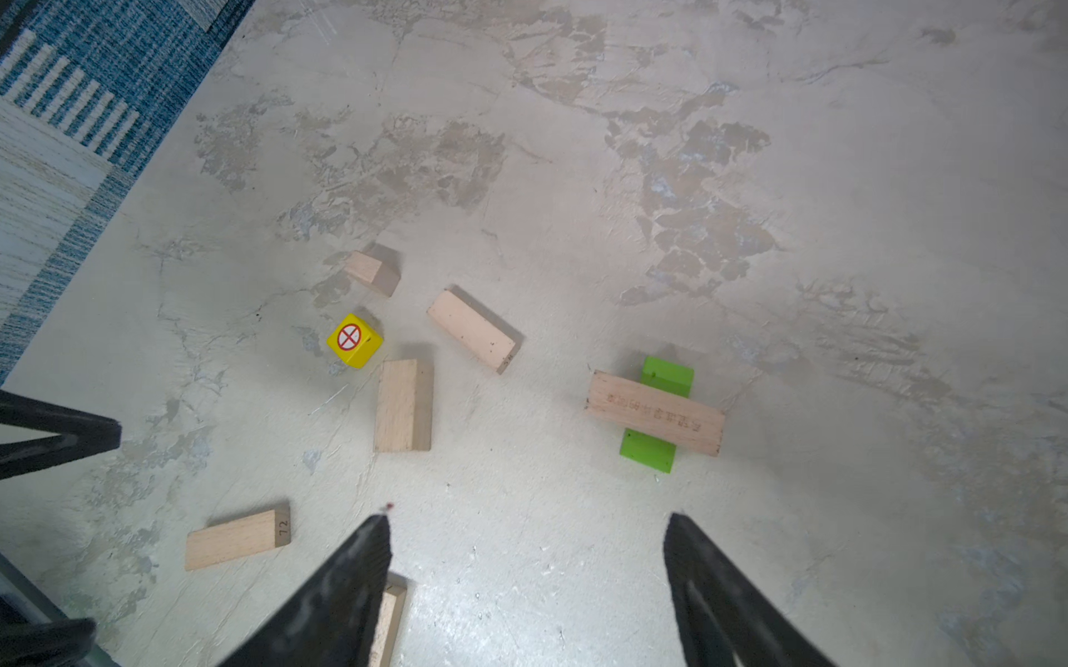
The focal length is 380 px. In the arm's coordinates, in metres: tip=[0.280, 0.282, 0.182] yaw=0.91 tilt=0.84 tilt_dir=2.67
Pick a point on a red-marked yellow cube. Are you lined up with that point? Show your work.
Red-marked yellow cube: at (354, 341)
Where the gripper would land if it went straight down: (576, 500)
Error right in the image ≈ -0.166 m
Error up in the image ≈ 0.108 m
Image right, in the arm's axes = (cos(yaw), sin(yaw)) = (cos(0.91), sin(0.91)) = (0.614, 0.790)
Image up, in the arm's axes = (-sin(yaw), cos(yaw)) = (-0.790, 0.614)
Move = error right × image right + error up × image up = -0.166 × (0.614, 0.790) + 0.108 × (-0.790, 0.614) = (-0.187, -0.065) m
New position = tip + move = (0.280, 0.282) + (-0.187, -0.065) = (0.093, 0.217) m
Length of the move = √((-0.187)² + (-0.065)²) = 0.198 m
Lined up (within 0.02 m)? 0.198 ≥ 0.02, so no
